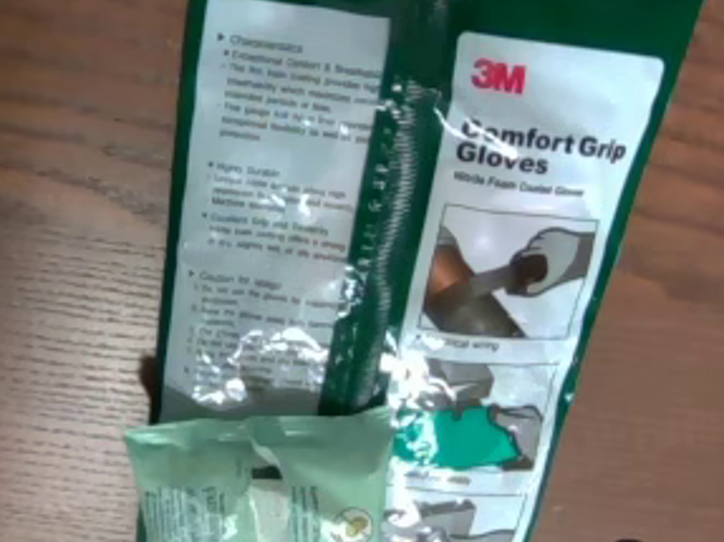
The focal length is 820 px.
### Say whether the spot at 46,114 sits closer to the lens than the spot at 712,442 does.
Yes

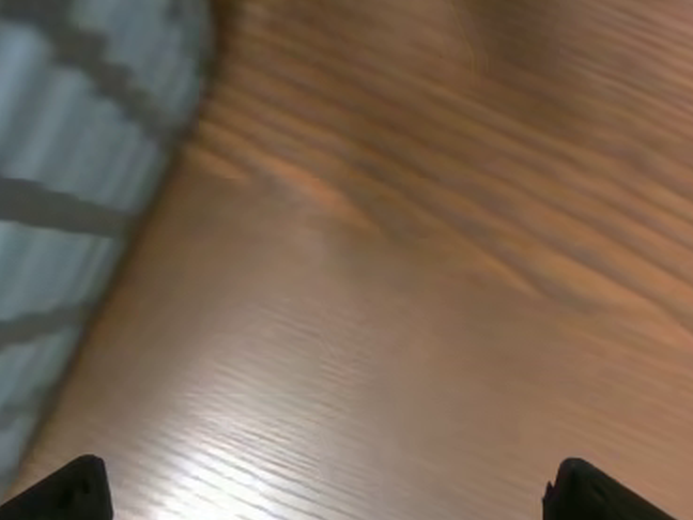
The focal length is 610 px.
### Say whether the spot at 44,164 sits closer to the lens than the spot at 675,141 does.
Yes

